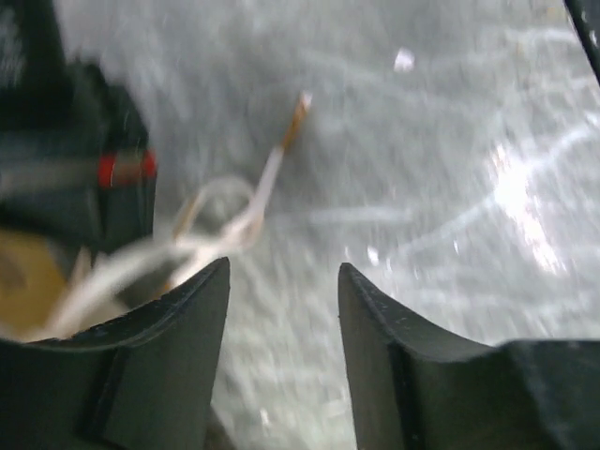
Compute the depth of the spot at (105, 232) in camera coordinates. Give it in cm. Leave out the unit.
17.4

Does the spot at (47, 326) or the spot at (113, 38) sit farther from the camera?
spot at (113, 38)

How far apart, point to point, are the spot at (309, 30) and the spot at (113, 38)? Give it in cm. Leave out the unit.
12.1

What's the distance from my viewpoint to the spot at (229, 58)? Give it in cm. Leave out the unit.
20.8

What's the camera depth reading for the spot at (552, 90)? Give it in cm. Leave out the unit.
17.7

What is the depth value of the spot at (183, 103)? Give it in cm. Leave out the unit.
22.0

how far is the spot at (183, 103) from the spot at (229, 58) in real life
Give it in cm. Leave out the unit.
3.9

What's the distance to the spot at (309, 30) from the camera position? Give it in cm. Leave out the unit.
19.5

